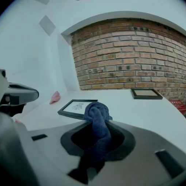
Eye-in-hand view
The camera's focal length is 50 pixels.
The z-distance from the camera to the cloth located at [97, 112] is 10.1 centimetres.
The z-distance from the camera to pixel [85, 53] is 52.7 centimetres.
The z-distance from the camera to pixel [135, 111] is 15.2 centimetres.
